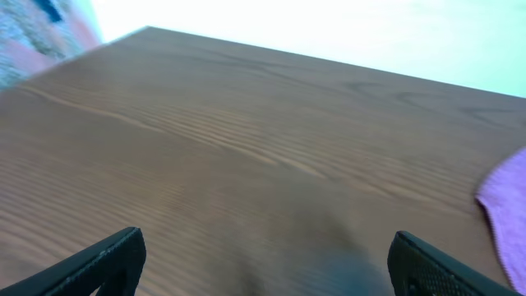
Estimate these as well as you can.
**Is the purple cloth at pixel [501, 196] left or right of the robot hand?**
Right

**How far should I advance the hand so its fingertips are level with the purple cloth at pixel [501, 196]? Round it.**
Roughly 18 centimetres

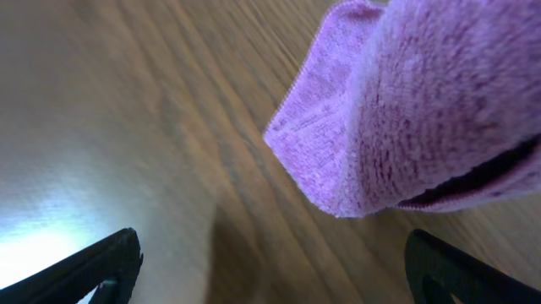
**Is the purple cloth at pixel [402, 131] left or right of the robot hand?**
Right

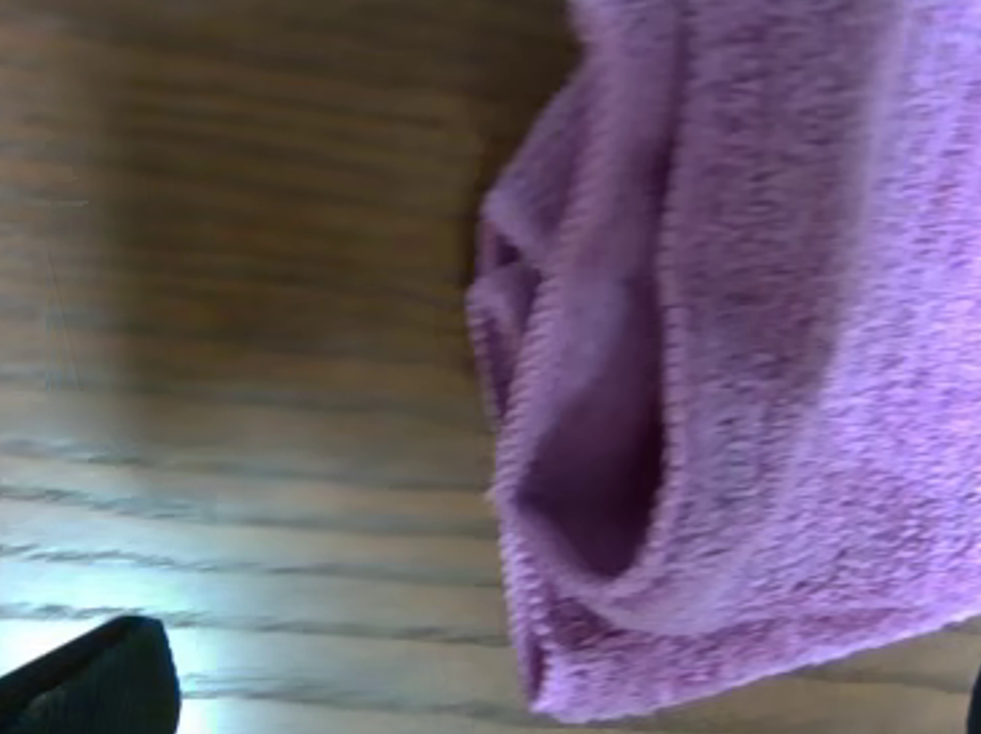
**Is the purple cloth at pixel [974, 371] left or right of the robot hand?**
Right

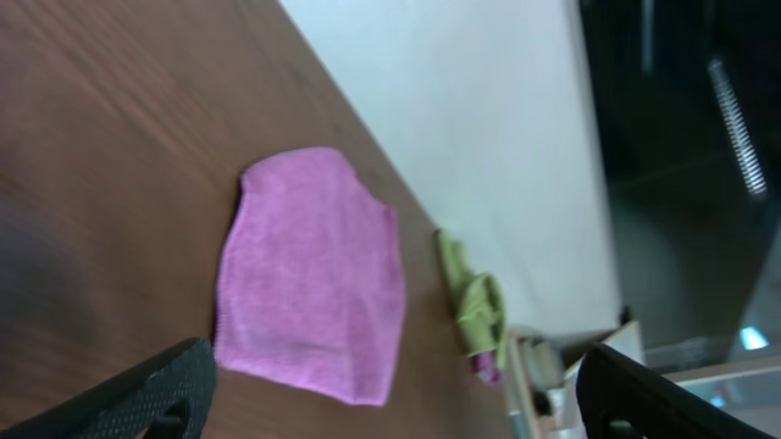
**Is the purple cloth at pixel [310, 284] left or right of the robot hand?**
Left

